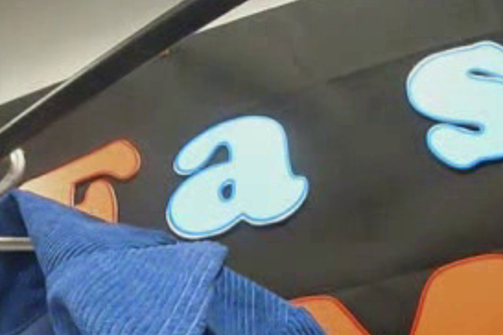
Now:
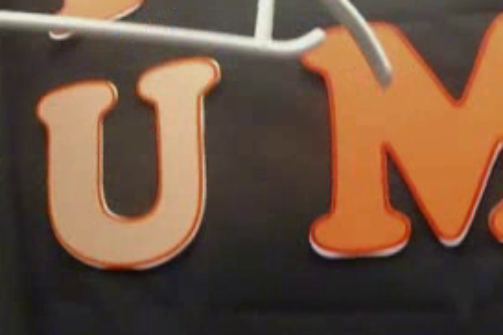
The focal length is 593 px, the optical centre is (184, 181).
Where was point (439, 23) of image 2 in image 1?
[376, 286]
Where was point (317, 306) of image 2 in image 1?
out of view
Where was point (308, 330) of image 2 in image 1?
out of view
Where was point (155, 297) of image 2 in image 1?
out of view
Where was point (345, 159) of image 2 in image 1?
out of view
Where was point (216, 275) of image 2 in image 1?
out of view
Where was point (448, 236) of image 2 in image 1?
out of view
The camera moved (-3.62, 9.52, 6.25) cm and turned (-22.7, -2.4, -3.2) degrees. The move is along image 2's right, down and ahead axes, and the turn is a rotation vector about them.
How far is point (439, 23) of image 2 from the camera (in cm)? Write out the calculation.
In image 1: (376, 286)
Lens distortion: too large to triangulate
Depth ≈ 67.9 cm
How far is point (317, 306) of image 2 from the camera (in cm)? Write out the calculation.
In image 1: out of view, so can't triangulate
Depth ≈ 69.7 cm
